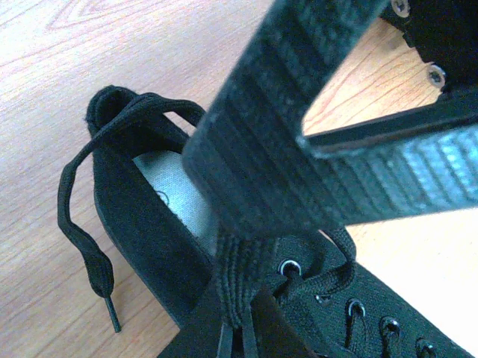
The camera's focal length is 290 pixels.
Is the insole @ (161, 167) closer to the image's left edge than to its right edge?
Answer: yes
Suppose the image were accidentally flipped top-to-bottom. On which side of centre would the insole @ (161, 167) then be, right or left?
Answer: left
